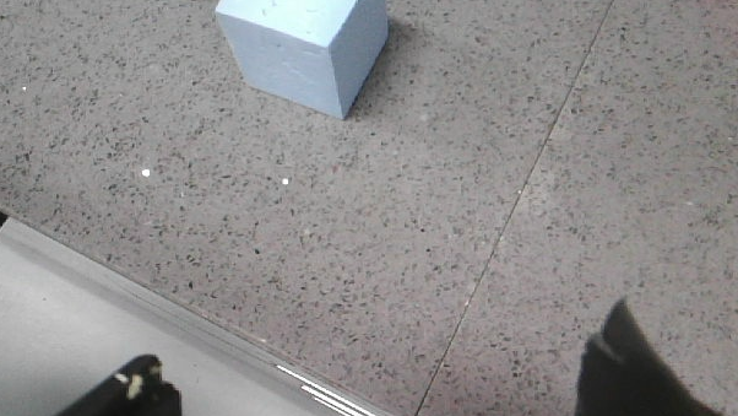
- the block seen at (300, 12) camera range: 27.2 cm
- the block seen at (300, 12) horizontal side vs hand: left
- the block seen at (300, 12) up/down from approach axis (gripper frame): up by 6.6 cm
